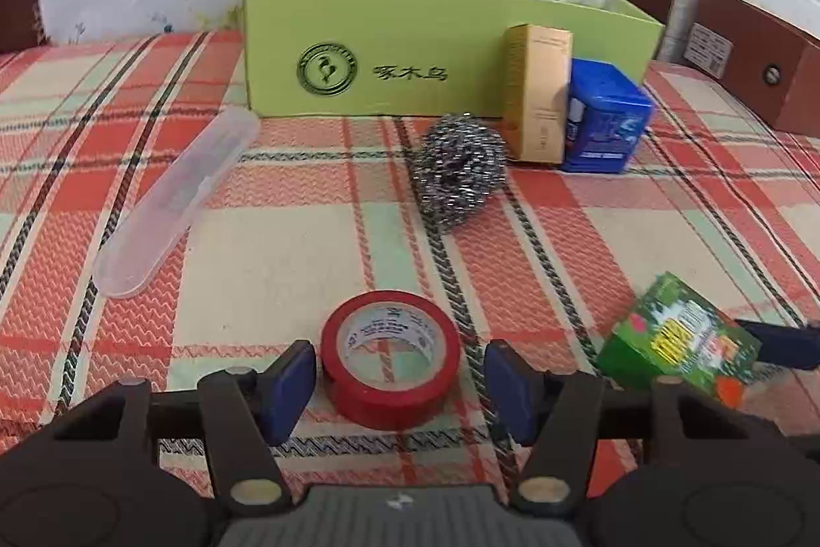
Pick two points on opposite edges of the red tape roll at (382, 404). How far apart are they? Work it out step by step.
Physical size ~ 4.7 cm
Opposite edges: (390, 290), (390, 430)
Size in the image = 430 - 290 = 140 px
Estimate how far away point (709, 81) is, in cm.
47.5
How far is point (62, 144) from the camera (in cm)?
24.5
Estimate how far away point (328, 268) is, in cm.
20.5
